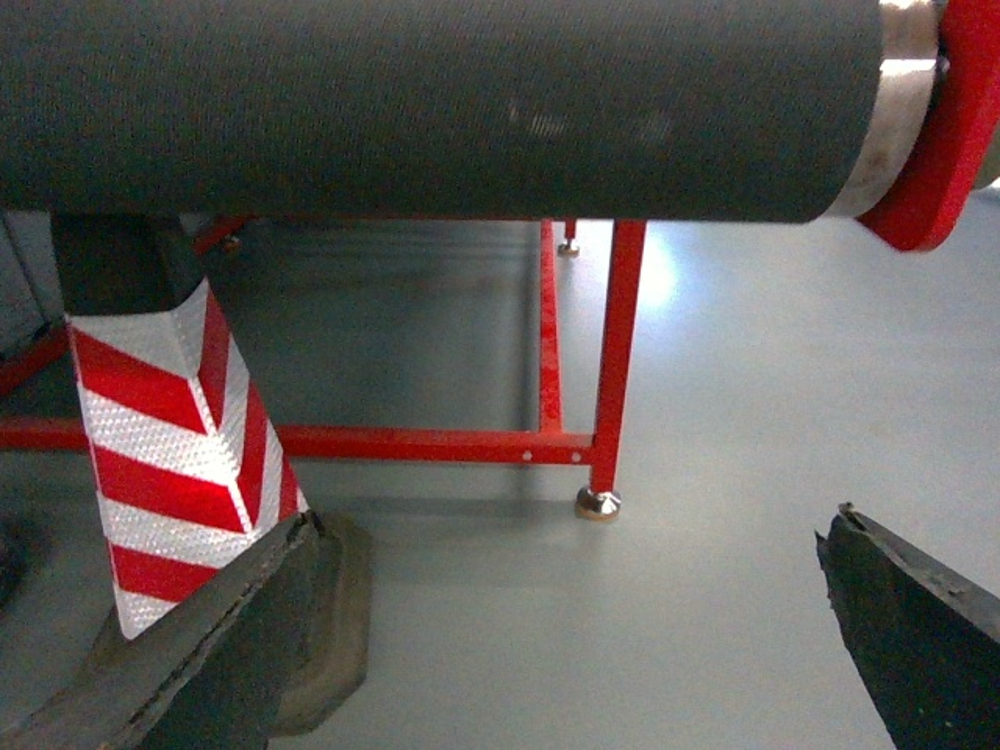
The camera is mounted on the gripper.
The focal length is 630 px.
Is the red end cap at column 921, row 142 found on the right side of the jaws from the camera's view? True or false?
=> true
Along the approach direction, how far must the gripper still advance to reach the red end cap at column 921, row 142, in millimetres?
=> About 169 mm along the axis.
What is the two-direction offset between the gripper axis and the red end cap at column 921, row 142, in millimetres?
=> It's 140 mm to the right and 34 mm up in the gripper's frame.
